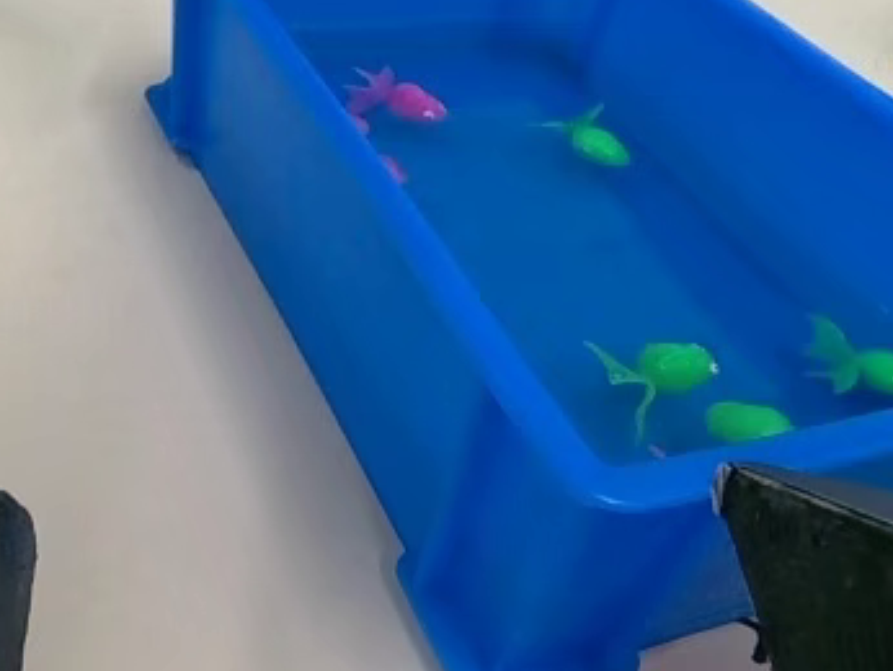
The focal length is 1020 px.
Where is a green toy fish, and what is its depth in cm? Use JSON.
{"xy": [587, 135], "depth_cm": 39.9}
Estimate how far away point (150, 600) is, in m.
0.24
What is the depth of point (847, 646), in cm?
7.7
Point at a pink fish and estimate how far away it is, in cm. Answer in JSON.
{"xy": [403, 101], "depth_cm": 39.3}
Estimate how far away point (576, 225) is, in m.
0.36
